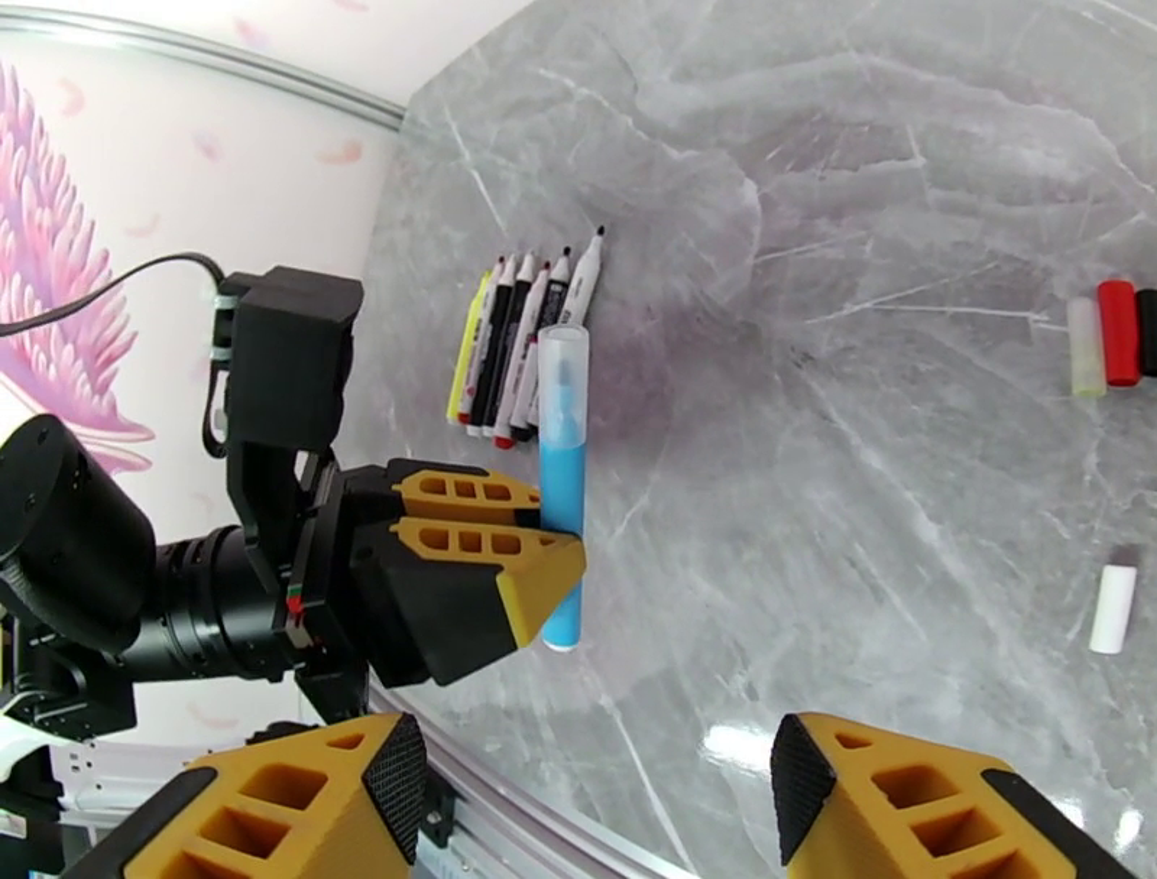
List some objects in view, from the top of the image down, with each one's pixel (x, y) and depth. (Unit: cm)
white marker: [587, 269]; 37.6 cm
black marker: [525, 276]; 42.4 cm
black marker: [504, 291]; 43.9 cm
white marker: [527, 327]; 40.8 cm
white marker cap: [1085, 328]; 16.6 cm
white marker: [480, 337]; 44.7 cm
white marker cap: [563, 352]; 18.4 cm
white marker: [527, 391]; 39.7 cm

